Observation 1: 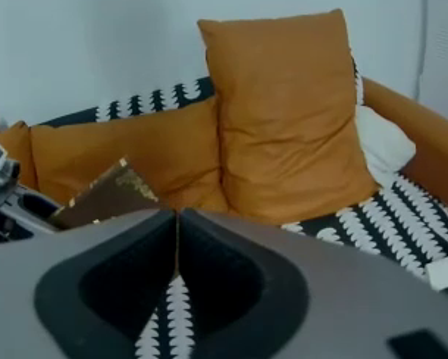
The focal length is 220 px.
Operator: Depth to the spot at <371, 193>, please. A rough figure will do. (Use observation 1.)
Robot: 22 inches
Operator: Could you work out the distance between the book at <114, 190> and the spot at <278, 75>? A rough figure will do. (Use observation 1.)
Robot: 16 inches
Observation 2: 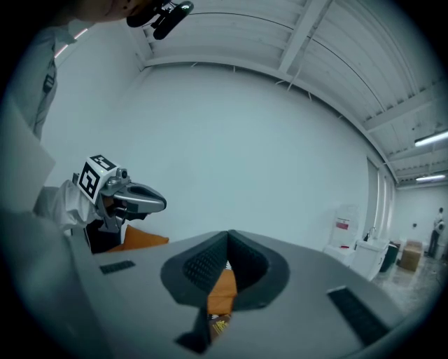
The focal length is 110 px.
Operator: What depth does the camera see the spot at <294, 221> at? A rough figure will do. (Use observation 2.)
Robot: 33 inches
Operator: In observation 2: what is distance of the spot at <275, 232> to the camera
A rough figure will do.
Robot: 33 inches
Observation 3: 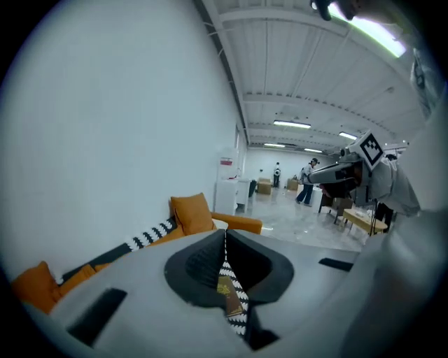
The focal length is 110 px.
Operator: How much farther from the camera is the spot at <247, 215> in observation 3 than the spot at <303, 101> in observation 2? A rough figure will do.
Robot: 51 inches
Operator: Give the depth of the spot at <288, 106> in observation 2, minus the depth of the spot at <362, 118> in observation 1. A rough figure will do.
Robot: 17 inches
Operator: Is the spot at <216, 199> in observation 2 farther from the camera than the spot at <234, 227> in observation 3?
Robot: no
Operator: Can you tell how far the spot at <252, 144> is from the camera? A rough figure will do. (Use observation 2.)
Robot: 36 inches
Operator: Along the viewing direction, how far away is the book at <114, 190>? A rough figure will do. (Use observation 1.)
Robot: 10 inches
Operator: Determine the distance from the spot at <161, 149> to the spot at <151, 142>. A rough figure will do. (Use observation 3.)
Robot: 3 inches
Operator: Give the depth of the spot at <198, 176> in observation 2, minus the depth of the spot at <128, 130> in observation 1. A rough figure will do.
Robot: 14 inches
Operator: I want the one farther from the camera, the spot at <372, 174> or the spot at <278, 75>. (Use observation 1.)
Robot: the spot at <372, 174>
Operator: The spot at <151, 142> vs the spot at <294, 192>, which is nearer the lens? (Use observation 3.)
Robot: the spot at <151, 142>
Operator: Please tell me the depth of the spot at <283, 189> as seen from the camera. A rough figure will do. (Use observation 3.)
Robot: 192 inches
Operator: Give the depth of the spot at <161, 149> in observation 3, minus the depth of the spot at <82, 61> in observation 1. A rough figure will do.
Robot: 4 inches
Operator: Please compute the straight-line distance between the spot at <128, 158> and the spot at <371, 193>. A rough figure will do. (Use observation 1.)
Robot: 23 inches
